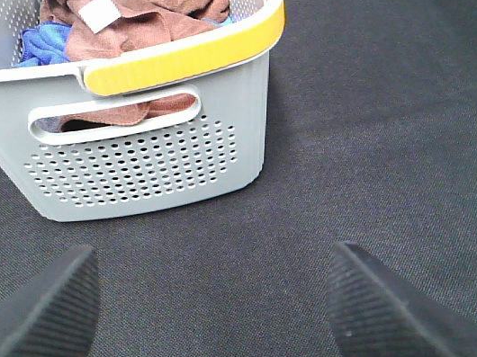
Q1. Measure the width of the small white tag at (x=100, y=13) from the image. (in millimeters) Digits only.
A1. 34

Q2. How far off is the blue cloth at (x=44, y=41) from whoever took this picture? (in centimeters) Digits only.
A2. 48.6

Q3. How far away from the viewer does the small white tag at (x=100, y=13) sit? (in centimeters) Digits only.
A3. 44.6

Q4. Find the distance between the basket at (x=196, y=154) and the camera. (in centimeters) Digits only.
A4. 37.4

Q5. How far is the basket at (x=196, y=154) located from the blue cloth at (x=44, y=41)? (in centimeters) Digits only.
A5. 23.7

